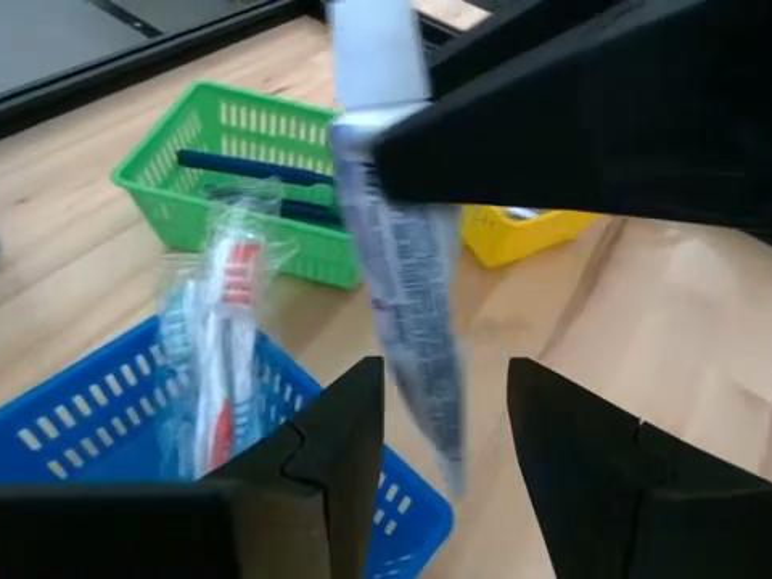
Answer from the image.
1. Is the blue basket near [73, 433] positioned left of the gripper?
yes
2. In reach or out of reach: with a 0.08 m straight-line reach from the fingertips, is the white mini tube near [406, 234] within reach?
yes
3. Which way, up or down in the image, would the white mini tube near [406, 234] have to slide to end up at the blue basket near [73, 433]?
down
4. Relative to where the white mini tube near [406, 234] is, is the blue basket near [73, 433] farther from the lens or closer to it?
farther
